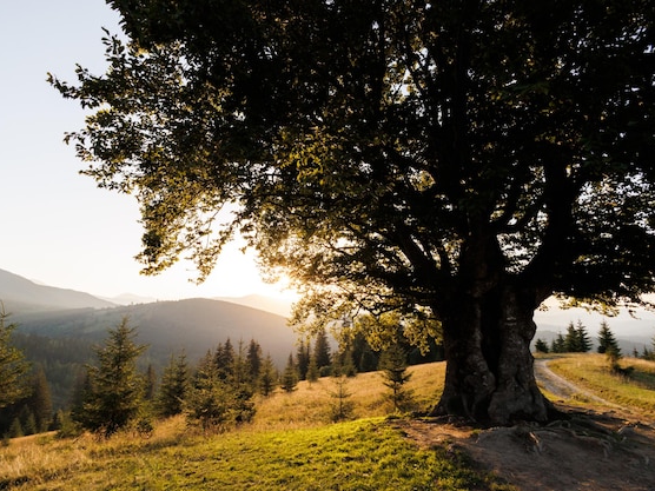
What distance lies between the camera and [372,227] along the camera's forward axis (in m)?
12.5

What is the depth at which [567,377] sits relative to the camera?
37.3 metres

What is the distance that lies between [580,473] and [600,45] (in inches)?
390

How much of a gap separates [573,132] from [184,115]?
1025 centimetres

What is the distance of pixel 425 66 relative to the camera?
10.7 metres

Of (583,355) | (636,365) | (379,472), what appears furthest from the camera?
(583,355)

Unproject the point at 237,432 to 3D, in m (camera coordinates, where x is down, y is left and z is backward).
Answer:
(8.87, 4.29, -16.26)

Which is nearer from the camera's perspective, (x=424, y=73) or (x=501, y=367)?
(x=424, y=73)

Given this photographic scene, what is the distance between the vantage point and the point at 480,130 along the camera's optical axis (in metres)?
9.99

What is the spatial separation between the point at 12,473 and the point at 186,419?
10143 millimetres

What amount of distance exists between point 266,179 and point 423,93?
17.8 ft

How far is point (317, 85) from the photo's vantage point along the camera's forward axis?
9.71 meters

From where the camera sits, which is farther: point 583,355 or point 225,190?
point 583,355

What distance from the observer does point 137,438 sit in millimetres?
16605

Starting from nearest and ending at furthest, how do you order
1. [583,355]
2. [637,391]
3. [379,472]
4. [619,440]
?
[379,472] → [619,440] → [637,391] → [583,355]

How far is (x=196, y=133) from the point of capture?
8498 mm

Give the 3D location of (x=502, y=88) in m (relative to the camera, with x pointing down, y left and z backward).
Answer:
(-3.24, -3.60, -7.21)

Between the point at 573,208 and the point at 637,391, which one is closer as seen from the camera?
the point at 573,208

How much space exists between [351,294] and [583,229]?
9128 mm

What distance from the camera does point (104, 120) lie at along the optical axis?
8.93 m

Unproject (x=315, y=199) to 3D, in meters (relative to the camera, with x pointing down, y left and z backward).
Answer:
(-1.42, 0.39, -10.66)

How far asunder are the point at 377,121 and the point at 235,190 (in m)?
4.78

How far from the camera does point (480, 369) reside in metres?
12.7
